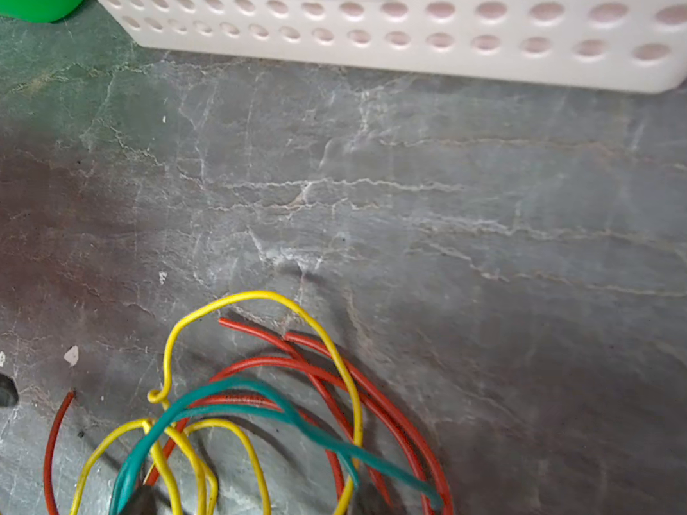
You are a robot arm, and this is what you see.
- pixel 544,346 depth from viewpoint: 15.9 cm
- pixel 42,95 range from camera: 23.6 cm
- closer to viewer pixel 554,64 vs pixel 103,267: pixel 554,64
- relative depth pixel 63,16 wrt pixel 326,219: 5.9 cm
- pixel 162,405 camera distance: 17.3 cm
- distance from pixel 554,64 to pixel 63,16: 26.6 cm
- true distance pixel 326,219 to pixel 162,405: 10.2 cm
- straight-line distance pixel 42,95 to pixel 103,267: 12.6 cm
